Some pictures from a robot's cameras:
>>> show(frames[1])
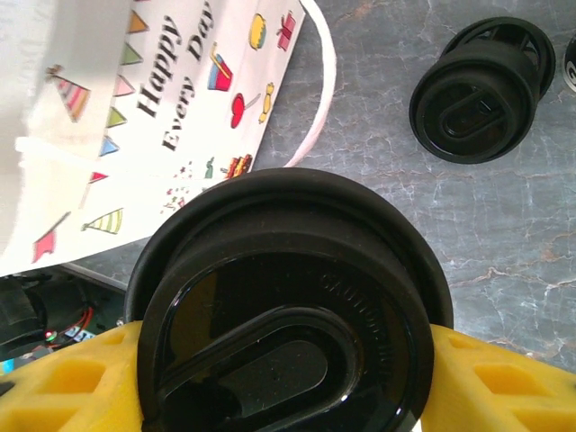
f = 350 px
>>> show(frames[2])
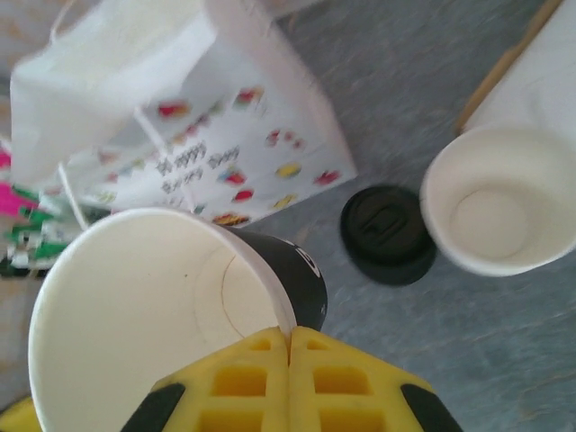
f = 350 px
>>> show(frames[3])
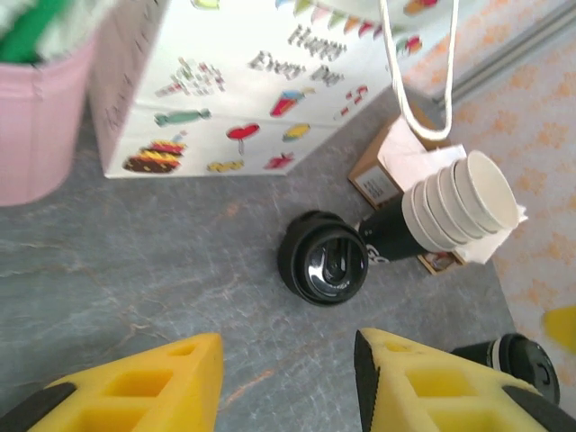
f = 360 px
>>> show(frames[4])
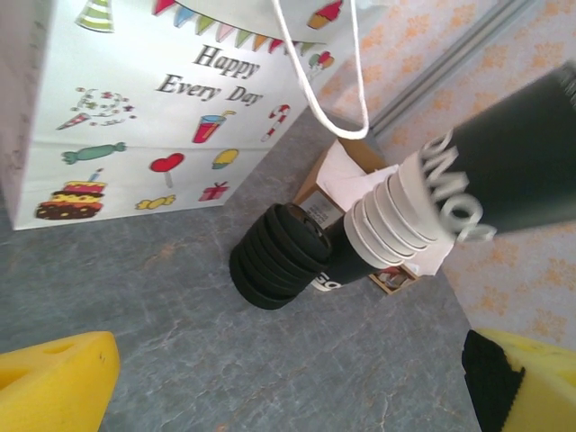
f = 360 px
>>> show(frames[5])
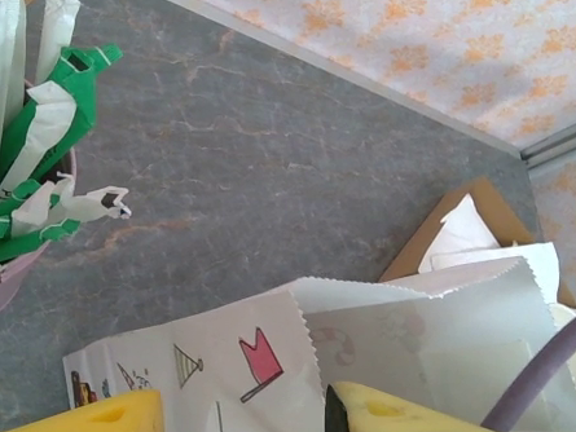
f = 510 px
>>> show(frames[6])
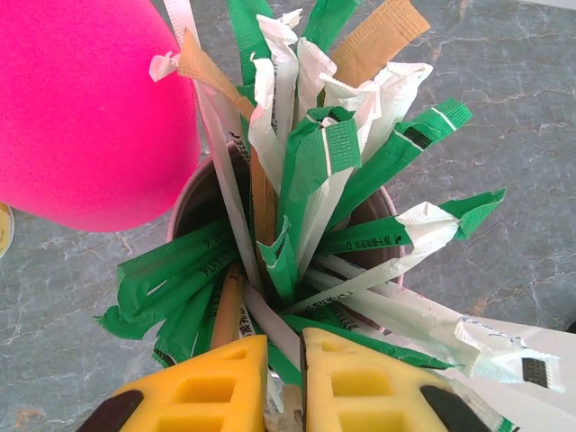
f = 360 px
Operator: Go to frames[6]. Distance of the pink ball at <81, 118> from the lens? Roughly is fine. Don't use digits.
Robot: eighty-four millimetres
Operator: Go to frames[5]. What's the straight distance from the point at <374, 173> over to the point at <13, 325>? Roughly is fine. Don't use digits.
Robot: four hundred thirty millimetres
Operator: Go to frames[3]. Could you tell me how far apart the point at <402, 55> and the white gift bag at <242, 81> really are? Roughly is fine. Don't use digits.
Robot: one hundred thirty-seven millimetres
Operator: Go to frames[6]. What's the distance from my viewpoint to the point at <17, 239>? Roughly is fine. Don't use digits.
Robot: two hundred seventy-four millimetres
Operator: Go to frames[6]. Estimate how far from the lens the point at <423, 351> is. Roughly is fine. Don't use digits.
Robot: one hundred six millimetres
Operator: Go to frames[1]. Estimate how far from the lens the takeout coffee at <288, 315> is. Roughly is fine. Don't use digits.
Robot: seventy-seven millimetres
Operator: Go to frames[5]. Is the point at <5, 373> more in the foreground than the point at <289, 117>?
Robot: yes
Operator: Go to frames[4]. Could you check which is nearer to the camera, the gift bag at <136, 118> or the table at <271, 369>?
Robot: the gift bag
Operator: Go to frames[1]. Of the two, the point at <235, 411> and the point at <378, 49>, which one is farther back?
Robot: the point at <378, 49>
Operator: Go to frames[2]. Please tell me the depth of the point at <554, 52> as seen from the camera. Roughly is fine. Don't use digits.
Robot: three hundred forty-two millimetres
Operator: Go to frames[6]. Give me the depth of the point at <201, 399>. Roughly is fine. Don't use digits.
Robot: seventy-one millimetres
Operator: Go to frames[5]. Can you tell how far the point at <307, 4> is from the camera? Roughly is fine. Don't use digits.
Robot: five hundred ninety-seven millimetres
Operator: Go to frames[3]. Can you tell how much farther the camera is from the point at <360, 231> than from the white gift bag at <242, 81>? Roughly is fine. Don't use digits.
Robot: two hundred thirteen millimetres
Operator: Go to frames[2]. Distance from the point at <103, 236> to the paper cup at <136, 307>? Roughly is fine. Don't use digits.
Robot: forty millimetres
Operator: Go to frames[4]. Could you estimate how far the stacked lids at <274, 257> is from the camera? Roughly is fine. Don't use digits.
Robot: three hundred forty-four millimetres
